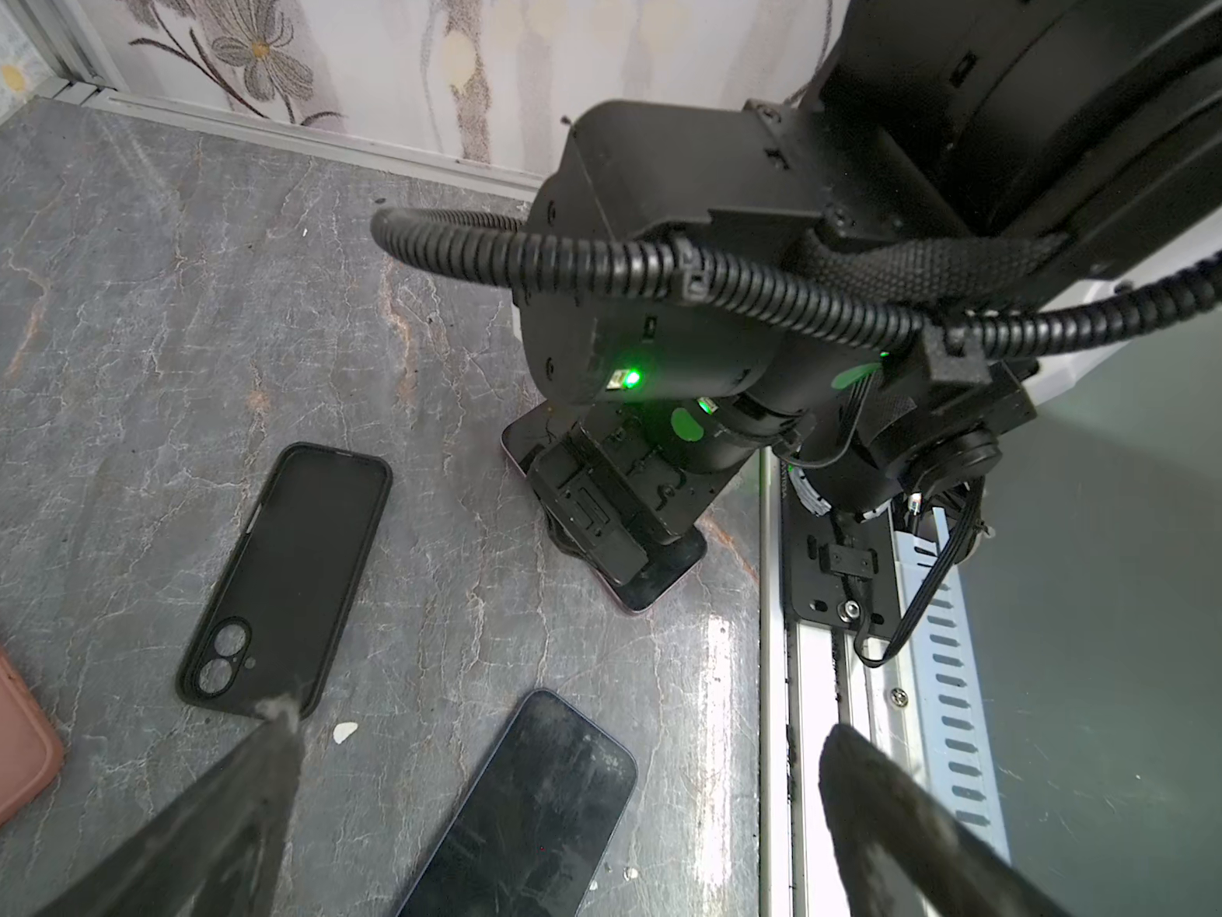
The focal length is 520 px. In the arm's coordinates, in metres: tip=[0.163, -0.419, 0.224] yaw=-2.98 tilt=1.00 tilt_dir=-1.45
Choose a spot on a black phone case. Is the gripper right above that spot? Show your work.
Black phone case: at (281, 678)
Spot straight below the gripper: (525, 765)
Offset right in the image ≈ -0.135 m
Offset up in the image ≈ 0.039 m
Image right, in the arm's axes = (cos(yaw), sin(yaw)) = (cos(-2.98), sin(-2.98)) = (-0.987, -0.161)
Image up, in the arm's axes = (-sin(yaw), cos(yaw)) = (0.161, -0.987)
Move = offset right × image right + offset up × image up = -0.135 × (-0.987, -0.161) + 0.039 × (0.161, -0.987) = (0.140, -0.017) m
Goal = tip + move = (0.163, -0.419) + (0.140, -0.017) = (0.303, -0.436) m
Distance to move = √(0.140² + (-0.017)²) = 0.141 m
Lined up (within 0.02 m)? 0.141 ≥ 0.02, so no
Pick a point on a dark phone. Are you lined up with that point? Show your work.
Dark phone: at (524, 841)
Spot straight below the gripper: (525, 765)
Offset right in the image ≈ 0.000 m
Offset up in the image ≈ -0.030 m
Image right, in the arm's axes = (cos(yaw), sin(yaw)) = (cos(-2.98), sin(-2.98)) = (-0.987, -0.161)
Image up, in the arm's axes = (-sin(yaw), cos(yaw)) = (0.161, -0.987)
Move = offset right × image right + offset up × image up = 0.000 × (-0.987, -0.161) + (-0.030) × (0.161, -0.987) = (-0.005, 0.030) m
Goal = tip + move = (0.163, -0.419) + (-0.005, 0.030) = (0.158, -0.389) m
Distance to move = √((-0.005)² + 0.030²) = 0.030 m
Lined up (within 0.02 m)? 0.030 ≥ 0.02, so no
